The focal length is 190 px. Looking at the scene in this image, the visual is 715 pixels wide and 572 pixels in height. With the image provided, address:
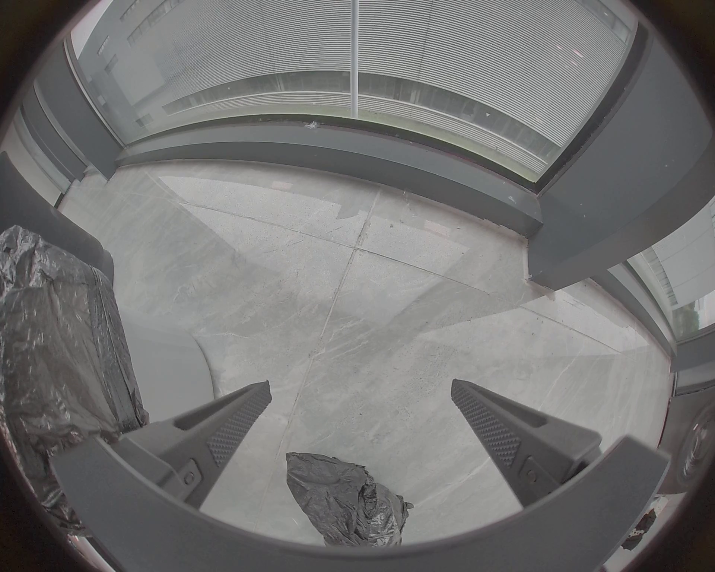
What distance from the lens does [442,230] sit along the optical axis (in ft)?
0.831

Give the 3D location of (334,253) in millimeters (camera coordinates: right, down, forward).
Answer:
(-28, -43, 241)

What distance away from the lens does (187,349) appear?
0.664 feet

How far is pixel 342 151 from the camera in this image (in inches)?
9.66

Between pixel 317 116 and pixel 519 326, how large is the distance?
45.8 centimetres

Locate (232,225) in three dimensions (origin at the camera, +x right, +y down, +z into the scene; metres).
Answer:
(-0.187, -0.093, 0.255)

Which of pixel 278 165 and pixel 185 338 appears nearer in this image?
pixel 185 338

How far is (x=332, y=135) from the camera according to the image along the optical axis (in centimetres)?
25.5

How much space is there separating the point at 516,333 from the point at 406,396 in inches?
6.81

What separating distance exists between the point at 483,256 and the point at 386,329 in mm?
175

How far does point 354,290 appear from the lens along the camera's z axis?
8.98 inches

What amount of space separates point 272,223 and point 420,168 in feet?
0.729

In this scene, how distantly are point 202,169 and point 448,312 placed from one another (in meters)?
0.520

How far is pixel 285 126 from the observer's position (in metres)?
0.267

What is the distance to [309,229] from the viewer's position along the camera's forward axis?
251mm

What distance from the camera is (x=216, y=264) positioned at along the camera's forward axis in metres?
0.237

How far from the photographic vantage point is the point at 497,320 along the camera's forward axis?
0.217 metres

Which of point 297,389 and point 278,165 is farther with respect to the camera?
point 278,165

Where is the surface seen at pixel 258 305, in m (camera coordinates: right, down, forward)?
(-0.121, 0.023, 0.223)

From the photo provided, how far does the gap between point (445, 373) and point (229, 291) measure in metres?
0.286
